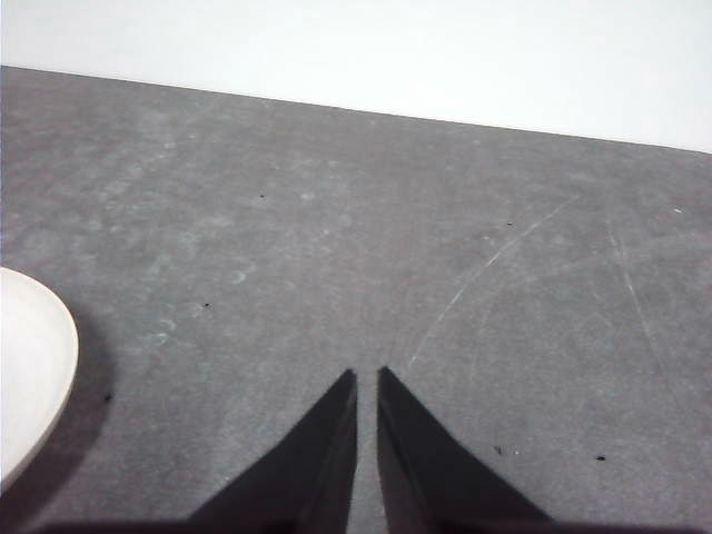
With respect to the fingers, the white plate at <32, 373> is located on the left.
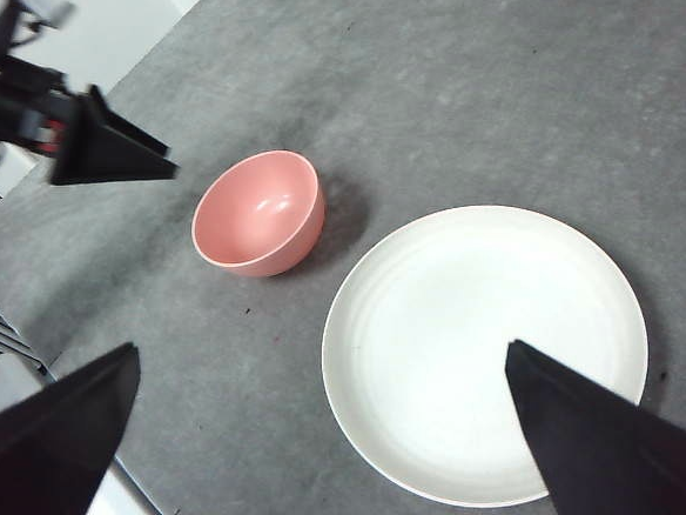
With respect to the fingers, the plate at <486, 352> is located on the right.
